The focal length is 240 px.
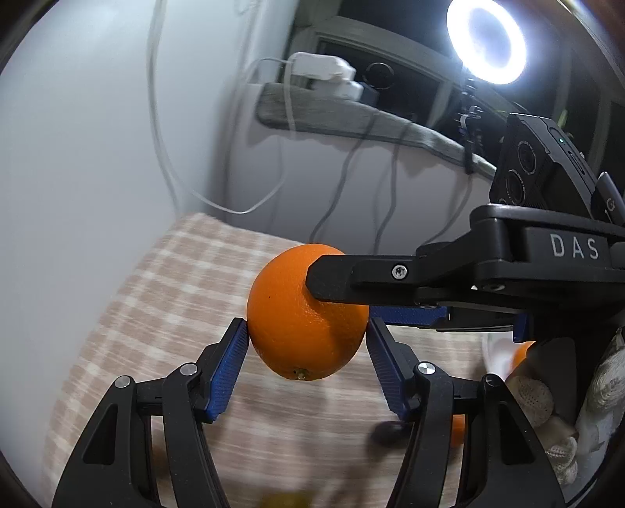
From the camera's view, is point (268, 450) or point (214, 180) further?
point (214, 180)

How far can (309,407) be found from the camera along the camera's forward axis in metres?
0.161

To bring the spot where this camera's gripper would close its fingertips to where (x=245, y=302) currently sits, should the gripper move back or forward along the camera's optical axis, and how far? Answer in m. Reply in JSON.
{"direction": "forward", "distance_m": 0.098}

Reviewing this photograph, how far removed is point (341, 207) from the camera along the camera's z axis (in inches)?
19.12

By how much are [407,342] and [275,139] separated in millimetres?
395

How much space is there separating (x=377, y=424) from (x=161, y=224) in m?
0.318

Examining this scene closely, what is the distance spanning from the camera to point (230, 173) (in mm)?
455

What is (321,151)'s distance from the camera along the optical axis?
0.417m

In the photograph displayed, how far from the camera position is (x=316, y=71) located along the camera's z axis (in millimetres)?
339

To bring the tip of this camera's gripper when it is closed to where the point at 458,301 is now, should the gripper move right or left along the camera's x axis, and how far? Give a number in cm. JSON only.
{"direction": "right", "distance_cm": 4.9}

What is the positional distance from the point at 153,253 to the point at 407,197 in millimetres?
458

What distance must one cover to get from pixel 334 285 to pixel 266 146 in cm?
40.3

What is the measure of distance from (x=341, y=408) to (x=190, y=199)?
1.100ft

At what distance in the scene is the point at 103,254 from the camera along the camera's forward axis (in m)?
0.160

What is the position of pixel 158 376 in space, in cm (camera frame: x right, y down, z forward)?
(-11.7, 9.3, 14.6)

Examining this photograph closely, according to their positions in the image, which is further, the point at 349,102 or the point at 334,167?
the point at 334,167

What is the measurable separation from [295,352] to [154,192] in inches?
9.55

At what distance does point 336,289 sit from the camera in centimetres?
9.2

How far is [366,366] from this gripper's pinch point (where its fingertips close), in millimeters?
109

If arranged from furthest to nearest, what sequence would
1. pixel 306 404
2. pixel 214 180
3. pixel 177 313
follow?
1. pixel 214 180
2. pixel 177 313
3. pixel 306 404

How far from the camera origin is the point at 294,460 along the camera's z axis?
0.408ft

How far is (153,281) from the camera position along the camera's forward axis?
214 mm

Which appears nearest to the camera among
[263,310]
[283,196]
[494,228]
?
[494,228]

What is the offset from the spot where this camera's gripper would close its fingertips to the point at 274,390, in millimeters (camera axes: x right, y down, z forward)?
(-25, 68, 36)

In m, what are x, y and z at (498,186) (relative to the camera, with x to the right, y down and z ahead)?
(0.131, -0.050, 0.121)

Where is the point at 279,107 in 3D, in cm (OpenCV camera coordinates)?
(-4.9, -26.5, 35.7)
